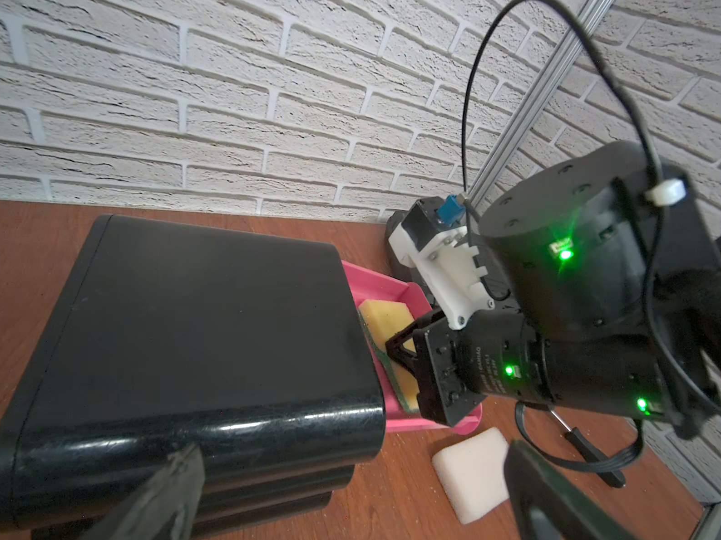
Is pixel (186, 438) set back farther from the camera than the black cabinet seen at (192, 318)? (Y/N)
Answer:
N.
